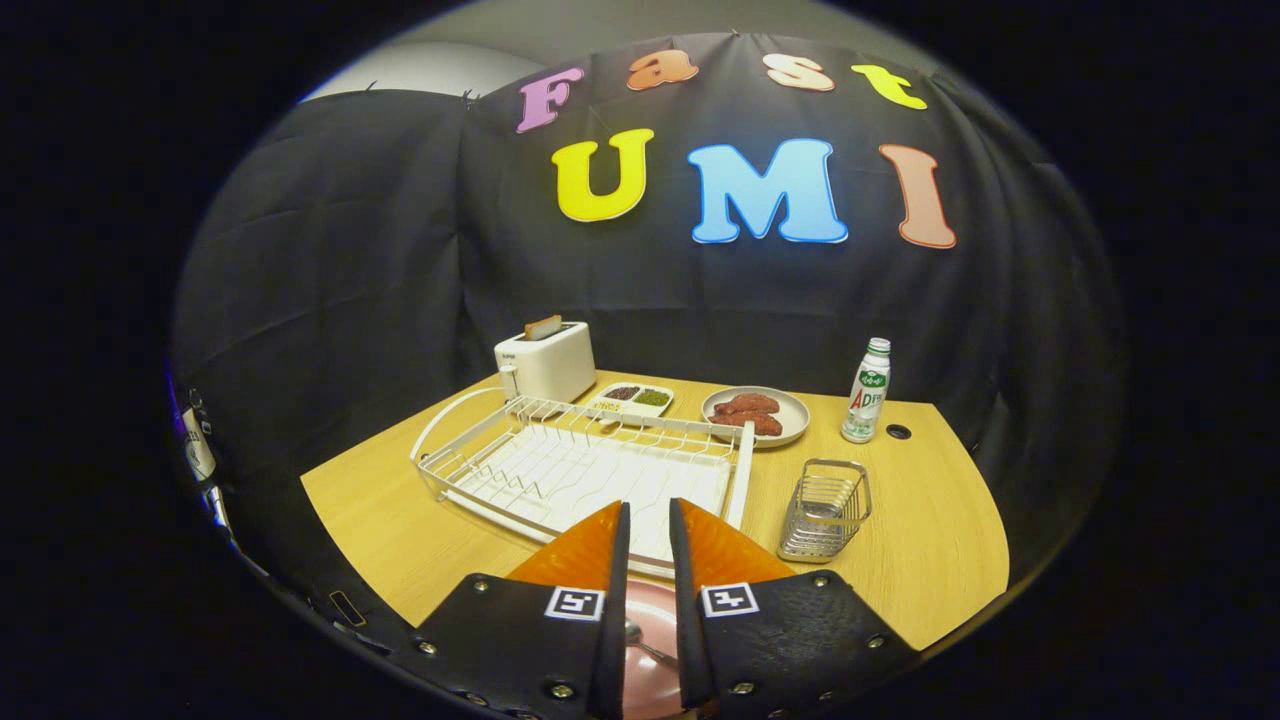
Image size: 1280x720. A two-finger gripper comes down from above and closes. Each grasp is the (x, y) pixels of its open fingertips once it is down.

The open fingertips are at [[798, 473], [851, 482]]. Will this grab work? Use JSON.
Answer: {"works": false, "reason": "finger_hits_object"}

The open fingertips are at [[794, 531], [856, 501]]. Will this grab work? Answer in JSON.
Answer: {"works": false, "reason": "finger_hits_object"}

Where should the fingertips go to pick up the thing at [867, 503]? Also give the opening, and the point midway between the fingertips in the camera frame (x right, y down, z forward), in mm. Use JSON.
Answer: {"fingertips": [[786, 510], [867, 519]], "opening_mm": 90, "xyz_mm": [176, 161, 260]}

